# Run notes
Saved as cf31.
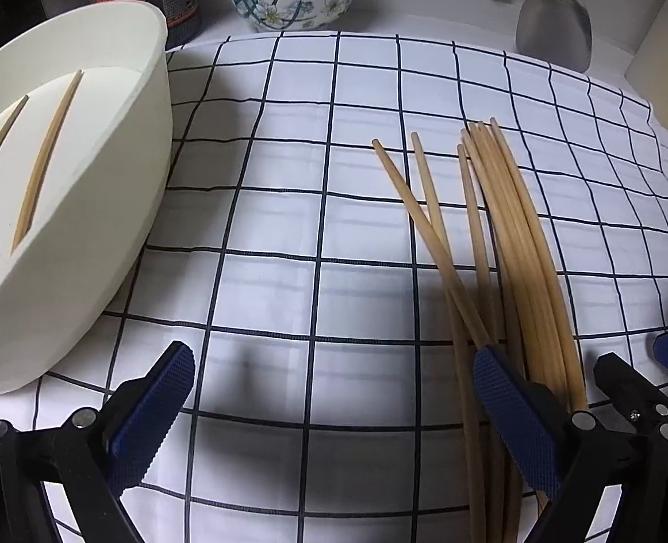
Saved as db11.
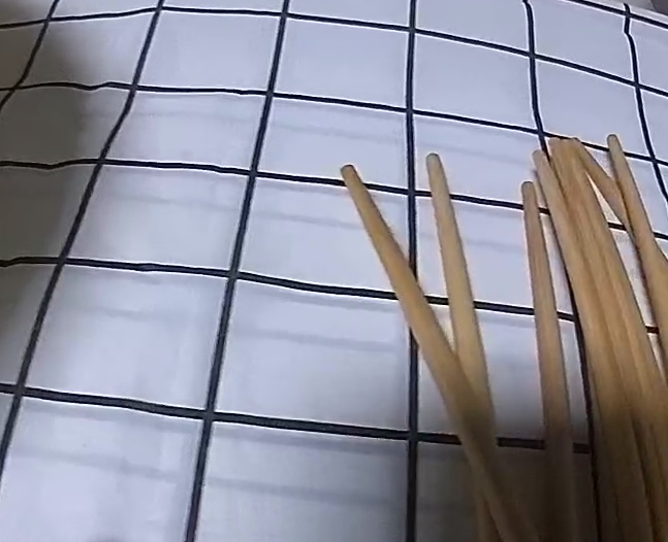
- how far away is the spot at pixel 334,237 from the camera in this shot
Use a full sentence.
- The camera's distance to the spot at pixel 334,237 comes out to 177mm.
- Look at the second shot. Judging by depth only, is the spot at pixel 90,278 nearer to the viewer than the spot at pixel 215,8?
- yes
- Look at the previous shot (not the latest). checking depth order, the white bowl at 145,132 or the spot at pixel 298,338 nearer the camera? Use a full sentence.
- Of the white bowl at 145,132 and the spot at pixel 298,338, nearest the camera position is the white bowl at 145,132.
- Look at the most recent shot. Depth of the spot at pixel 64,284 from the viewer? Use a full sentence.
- The spot at pixel 64,284 appears at a camera distance of 159mm.
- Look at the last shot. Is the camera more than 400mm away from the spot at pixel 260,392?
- no
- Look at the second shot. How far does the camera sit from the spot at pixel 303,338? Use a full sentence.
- Looking through the camera, the spot at pixel 303,338 is about 157mm away.
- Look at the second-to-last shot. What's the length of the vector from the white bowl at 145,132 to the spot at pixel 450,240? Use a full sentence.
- The vector from the white bowl at 145,132 to the spot at pixel 450,240 has a length of 158mm.
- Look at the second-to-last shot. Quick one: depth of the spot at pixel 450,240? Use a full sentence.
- The spot at pixel 450,240 has a depth from the camera of 181mm.
